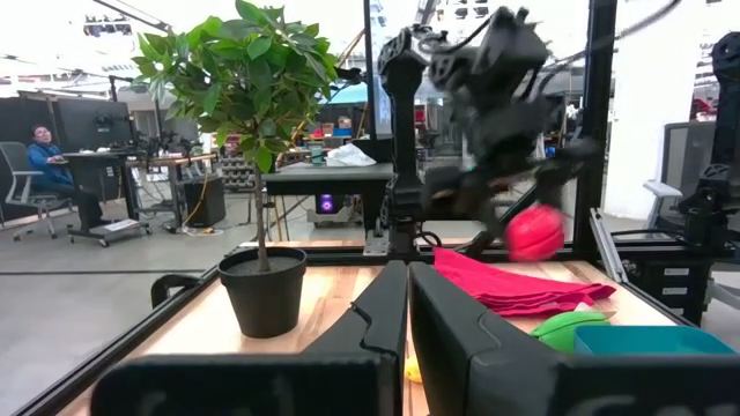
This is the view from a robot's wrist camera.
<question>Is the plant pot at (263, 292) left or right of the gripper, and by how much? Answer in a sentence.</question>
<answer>The sideways correction needed to align the end effector with the plant pot at (263, 292) is 15.6 cm to the left.</answer>
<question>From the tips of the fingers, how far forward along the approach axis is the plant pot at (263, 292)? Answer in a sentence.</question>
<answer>The remaining forward travel before the fingers are even with the plant pot at (263, 292) is 32.9 cm.</answer>
